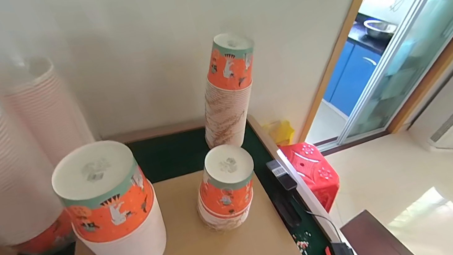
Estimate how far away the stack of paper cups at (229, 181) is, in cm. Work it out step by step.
Edge pixels: (234, 145), (219, 230)
Physical size ≈ 25.2 cm
Size in pixels = √((234 − 219)² + (230 − 145)²) = 86 px
Focal length ≈ 220 px
Depth = focal length × physical size ÷ size in pixels = 220 × 25.2 ÷ 86 = 64.5 cm
